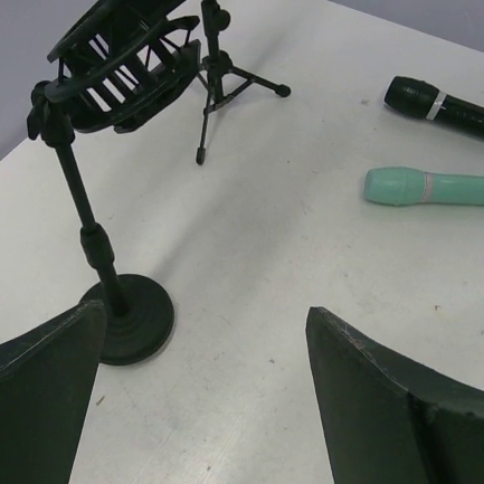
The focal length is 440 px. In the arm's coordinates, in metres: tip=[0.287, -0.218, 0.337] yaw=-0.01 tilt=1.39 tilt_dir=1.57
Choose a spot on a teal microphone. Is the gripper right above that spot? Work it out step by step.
Teal microphone: at (395, 186)
Spot straight below the gripper: (242, 441)
Error right in the image ≈ 0.186 m
Error up in the image ≈ 0.275 m
Image right, in the arm's axes = (cos(yaw), sin(yaw)) = (cos(-0.01), sin(-0.01)) = (1.000, -0.010)
Image up, in the arm's axes = (-sin(yaw), cos(yaw)) = (0.010, 1.000)
Move = error right * image right + error up * image up = 0.186 * (1.000, -0.010) + 0.275 * (0.010, 1.000) = (0.189, 0.273) m
New position = tip + move = (0.287, -0.218) + (0.189, 0.273) = (0.476, 0.055) m
Length of the move = sqrt(0.189^2 + 0.273^2) = 0.332 m
Lined up (within 0.02 m)? 0.332 >= 0.02, so no
